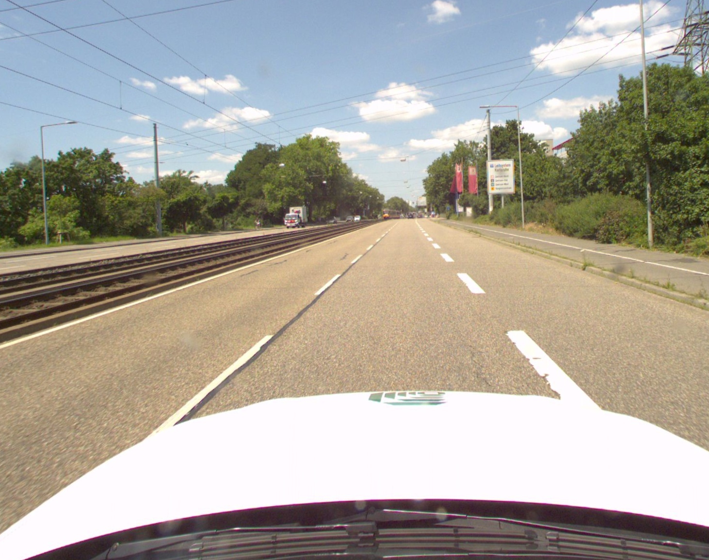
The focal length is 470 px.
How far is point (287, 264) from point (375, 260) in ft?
9.13

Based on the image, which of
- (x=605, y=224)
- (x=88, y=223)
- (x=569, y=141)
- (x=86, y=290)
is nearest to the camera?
(x=86, y=290)

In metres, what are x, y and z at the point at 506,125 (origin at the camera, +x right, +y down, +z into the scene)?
(23.29, -23.14, 67.35)

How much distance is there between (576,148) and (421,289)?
30.8m

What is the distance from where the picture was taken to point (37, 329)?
22.9ft

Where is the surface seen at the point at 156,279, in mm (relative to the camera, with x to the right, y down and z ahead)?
(-4778, -93, 12236)

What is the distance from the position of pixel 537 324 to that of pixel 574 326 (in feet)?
1.59

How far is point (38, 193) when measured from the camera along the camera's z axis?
131 feet

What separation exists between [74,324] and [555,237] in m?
19.3

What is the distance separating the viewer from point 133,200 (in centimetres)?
4513

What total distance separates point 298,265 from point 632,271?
8.80 meters

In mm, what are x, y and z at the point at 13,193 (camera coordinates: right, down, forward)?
(-26295, -6912, 38969)

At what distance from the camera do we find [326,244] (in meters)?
23.7

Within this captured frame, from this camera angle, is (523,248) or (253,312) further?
(523,248)

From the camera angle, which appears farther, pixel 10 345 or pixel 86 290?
pixel 86 290

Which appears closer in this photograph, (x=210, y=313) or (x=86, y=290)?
(x=210, y=313)

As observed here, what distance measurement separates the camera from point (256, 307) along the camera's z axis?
7.99 metres

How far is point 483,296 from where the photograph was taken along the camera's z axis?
26.7ft

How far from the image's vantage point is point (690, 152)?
39.9 feet

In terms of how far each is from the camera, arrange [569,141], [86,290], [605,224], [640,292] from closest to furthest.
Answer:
[640,292] → [86,290] → [605,224] → [569,141]

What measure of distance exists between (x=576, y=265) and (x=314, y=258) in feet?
27.9

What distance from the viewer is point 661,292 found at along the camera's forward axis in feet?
26.6

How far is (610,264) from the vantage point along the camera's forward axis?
36.3ft
